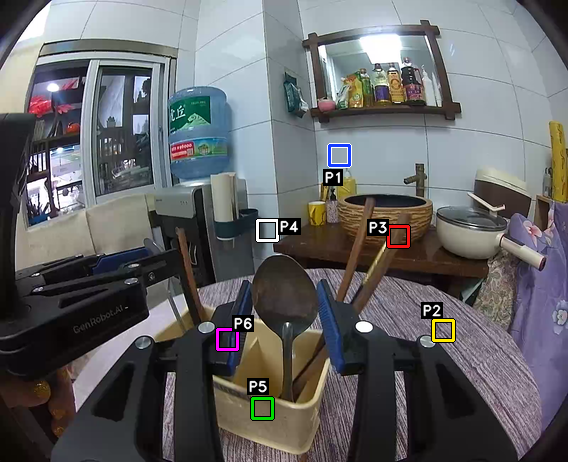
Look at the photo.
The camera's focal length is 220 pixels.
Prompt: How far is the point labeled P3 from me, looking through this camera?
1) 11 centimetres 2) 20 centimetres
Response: 1

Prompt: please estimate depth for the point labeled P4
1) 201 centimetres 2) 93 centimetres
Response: 2

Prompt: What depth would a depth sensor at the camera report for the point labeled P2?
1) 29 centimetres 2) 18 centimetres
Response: 1

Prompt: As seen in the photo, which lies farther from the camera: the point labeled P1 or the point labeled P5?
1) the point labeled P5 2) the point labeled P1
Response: 2

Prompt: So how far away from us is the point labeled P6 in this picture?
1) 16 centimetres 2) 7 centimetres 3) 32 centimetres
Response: 2

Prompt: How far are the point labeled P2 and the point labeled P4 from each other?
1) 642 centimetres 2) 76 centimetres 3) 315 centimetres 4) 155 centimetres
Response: 2

